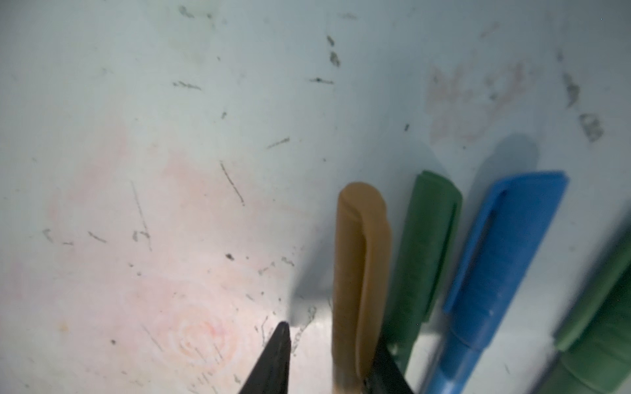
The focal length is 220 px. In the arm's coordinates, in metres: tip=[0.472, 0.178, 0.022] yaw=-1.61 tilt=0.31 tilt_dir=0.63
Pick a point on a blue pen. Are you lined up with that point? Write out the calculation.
Blue pen: pixel (495, 266)
Spot straight below the gripper: (320, 325)
Gap right in the image ≈ 0.059 m
Gap up in the image ≈ 0.036 m
Image right, in the arm's axes = (cos(yaw), sin(yaw)) = (cos(-1.61), sin(-1.61)) = (-0.039, -0.999)
Image up, in the arm's axes = (-sin(yaw), cos(yaw)) = (0.999, -0.039)
Move = gap right × image right + gap up × image up = 0.059 × (-0.039, -0.999) + 0.036 × (0.999, -0.039) = (0.034, -0.060) m
New position = tip + move = (0.472, 0.178) + (0.034, -0.060) = (0.506, 0.118) m
Distance to move = √(0.034² + (-0.060)²) = 0.069 m
Lined up (within 0.02 m)? 0.069 ≥ 0.02, so no
